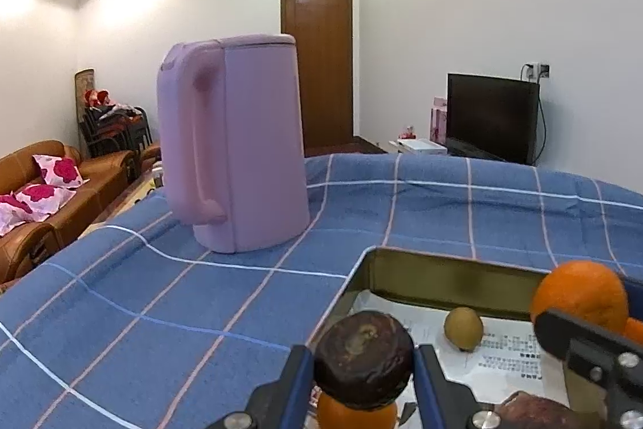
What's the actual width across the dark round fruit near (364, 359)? 1.4 in
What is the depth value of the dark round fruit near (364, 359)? 4.6 in
